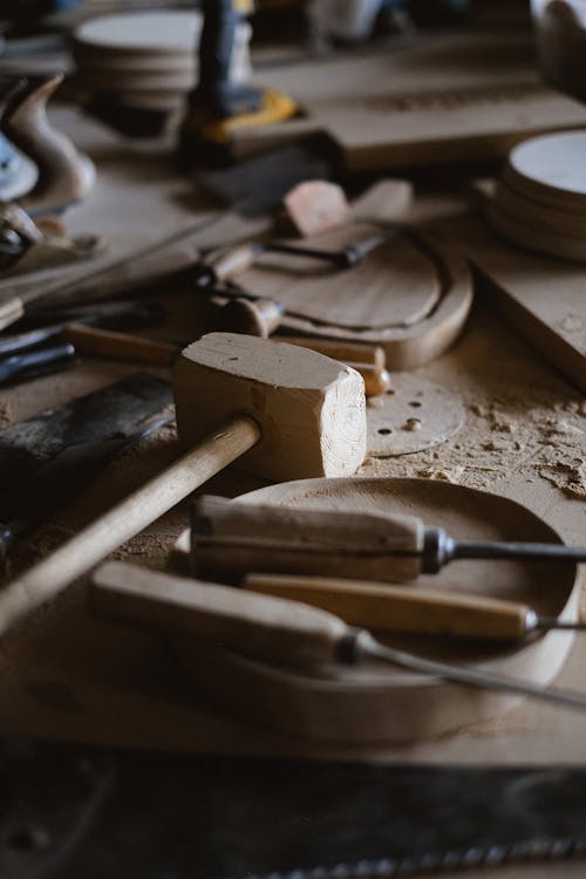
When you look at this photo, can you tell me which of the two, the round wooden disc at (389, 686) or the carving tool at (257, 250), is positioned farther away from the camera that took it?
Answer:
the carving tool
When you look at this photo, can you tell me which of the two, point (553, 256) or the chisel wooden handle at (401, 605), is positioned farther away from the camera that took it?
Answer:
point (553, 256)
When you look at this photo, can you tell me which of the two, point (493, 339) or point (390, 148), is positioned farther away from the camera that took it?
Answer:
point (390, 148)
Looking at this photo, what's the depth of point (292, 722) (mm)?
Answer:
776 millimetres
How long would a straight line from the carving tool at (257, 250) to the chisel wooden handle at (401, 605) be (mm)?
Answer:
494 millimetres
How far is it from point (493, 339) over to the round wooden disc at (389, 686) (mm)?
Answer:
460 millimetres
